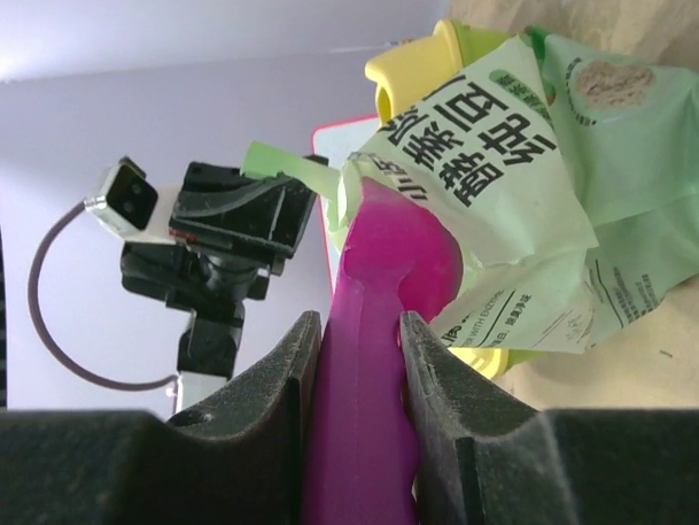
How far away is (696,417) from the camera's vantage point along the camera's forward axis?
0.03 metres

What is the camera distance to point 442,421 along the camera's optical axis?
0.07 meters

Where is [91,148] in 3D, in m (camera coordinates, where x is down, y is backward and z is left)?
(-0.228, -1.016, 0.518)

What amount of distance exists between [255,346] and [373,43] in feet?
2.15

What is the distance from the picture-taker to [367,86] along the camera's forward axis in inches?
40.29

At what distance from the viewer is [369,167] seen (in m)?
0.22

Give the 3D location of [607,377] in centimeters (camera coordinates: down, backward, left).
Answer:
(9.6, -40.5, -21.5)

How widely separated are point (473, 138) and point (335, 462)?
0.17 m

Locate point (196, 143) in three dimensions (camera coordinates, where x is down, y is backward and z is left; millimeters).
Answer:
(-241, -1016, 307)

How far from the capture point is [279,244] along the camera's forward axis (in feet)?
1.31

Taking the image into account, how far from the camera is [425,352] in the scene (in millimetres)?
105

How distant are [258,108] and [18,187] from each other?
19.84 inches

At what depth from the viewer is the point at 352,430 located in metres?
0.10

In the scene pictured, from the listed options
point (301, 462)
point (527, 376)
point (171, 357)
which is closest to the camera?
point (301, 462)

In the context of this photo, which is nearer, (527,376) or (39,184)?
(527,376)

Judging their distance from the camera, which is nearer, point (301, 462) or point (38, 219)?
point (301, 462)

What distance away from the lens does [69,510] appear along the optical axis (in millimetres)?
31

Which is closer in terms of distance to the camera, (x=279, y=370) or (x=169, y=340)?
(x=279, y=370)

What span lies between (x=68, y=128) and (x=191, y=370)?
0.76 metres

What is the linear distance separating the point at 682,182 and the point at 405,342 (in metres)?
0.19

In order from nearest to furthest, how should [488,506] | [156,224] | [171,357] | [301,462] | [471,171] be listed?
1. [488,506]
2. [301,462]
3. [471,171]
4. [156,224]
5. [171,357]

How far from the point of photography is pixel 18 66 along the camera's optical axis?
956mm
